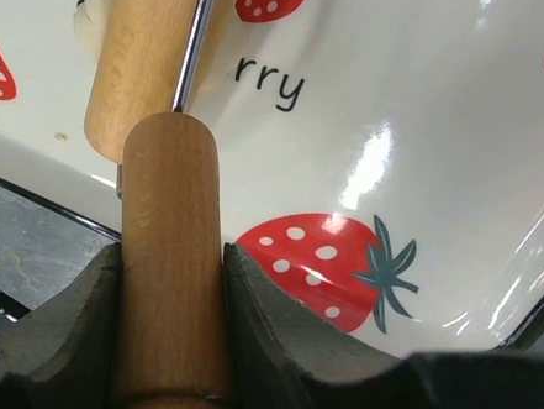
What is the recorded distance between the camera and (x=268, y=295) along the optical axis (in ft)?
0.343

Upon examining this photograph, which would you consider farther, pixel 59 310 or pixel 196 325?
pixel 196 325

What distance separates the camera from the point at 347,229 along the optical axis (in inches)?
9.80

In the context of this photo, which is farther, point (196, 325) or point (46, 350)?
point (196, 325)

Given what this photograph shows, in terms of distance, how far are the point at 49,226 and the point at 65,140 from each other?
0.064 metres

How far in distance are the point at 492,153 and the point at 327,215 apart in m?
0.070

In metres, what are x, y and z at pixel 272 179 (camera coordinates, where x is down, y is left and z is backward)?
(-0.011, 0.001, -0.246)

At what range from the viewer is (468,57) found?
20.3cm

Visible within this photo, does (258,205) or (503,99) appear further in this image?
(258,205)

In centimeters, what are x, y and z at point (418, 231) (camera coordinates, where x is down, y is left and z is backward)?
(1.1, -6.1, -24.1)

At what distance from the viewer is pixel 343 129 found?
0.744ft

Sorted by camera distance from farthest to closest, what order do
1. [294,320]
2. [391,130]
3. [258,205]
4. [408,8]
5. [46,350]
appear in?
[258,205], [391,130], [408,8], [294,320], [46,350]

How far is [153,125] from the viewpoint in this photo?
0.151 m

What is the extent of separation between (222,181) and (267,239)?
36 millimetres

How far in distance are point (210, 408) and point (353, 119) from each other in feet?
0.491

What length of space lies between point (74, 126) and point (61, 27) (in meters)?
0.049

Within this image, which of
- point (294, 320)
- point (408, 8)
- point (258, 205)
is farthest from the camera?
point (258, 205)

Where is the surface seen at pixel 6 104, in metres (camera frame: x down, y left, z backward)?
(-0.053, 0.140, -0.262)

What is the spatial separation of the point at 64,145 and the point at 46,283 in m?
0.108

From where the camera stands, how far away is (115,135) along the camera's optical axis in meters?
0.202

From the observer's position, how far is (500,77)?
0.204m

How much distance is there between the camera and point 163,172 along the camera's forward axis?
14.0cm

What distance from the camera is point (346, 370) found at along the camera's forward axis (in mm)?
41
